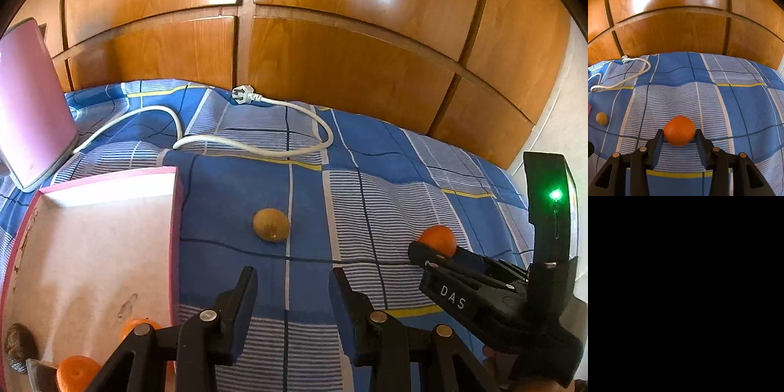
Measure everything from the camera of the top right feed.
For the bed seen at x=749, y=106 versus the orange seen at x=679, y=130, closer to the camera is the orange.
